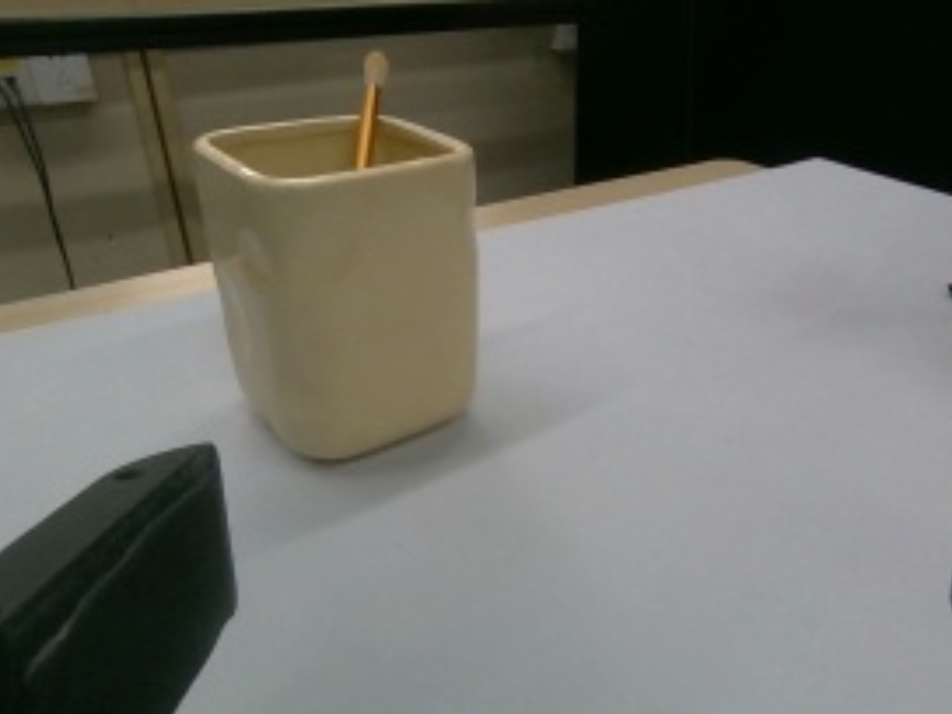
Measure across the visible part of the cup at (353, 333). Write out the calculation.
True span ≈ 13.5 cm
Edges: (329, 117), (367, 451)
Apparent span = sqrt((367 - 329)^2 + (451 - 117)^2) = 336 px
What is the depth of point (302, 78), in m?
1.472
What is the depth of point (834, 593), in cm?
24.2
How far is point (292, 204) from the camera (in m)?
0.231
